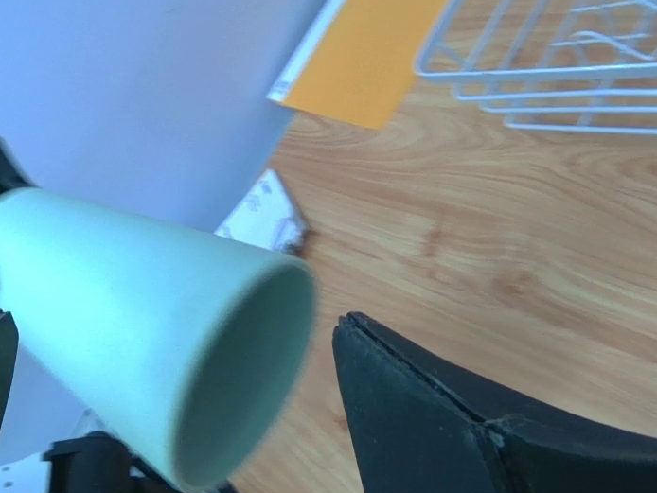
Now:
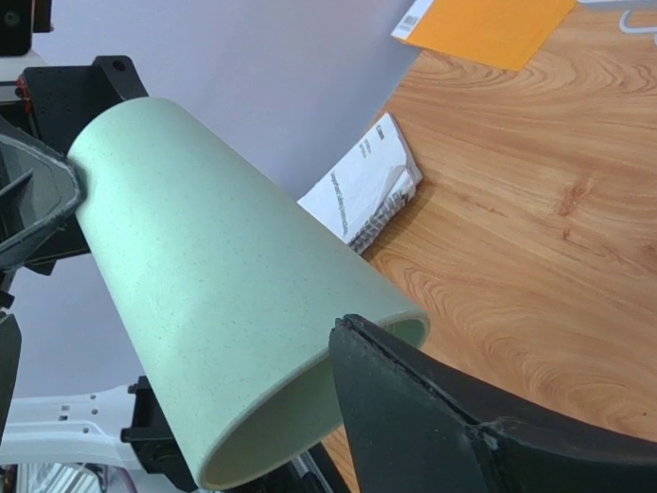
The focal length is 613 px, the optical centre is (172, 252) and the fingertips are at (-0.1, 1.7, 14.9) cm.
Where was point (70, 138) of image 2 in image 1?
out of view
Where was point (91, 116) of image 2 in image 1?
out of view
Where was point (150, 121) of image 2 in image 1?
[50, 208]
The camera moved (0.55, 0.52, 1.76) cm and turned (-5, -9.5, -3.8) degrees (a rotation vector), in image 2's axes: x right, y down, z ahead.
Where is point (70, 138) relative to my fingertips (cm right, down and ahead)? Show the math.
Match in image 1: out of view, so can't triangulate
Depth ≈ 31.5 cm
Right of the camera = (x − centre x) × depth ÷ focal length = (70 − 172) × 31.5 ÷ 613 = -5.2 cm
Down from the camera = (y − centre y) × depth ÷ focal length = (138 − 252) × 31.5 ÷ 613 = -5.9 cm
Offset = (right, down, depth) − fingertips = (-5.2, -5.9, 31.5) − (-0.1, 1.7, 14.9) = (-5.1, -7.6, 16.6) cm
Between the fingers? no
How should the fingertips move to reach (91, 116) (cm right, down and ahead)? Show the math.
Match in image 1: out of view, so can't triangulate
Depth ≈ 32.6 cm
Right of the camera = (x − centre x) × depth ÷ focal length = (91 − 172) × 32.6 ÷ 613 = -4.3 cm
Down from the camera = (y − centre y) × depth ÷ focal length = (116 − 252) × 32.6 ÷ 613 = -7.2 cm
Offset = (right, down, depth) − fingertips = (-4.3, -7.2, 32.6) − (-0.1, 1.7, 14.9) = (-4.2, -8.9, 17.7) cm
Between the fingers? no
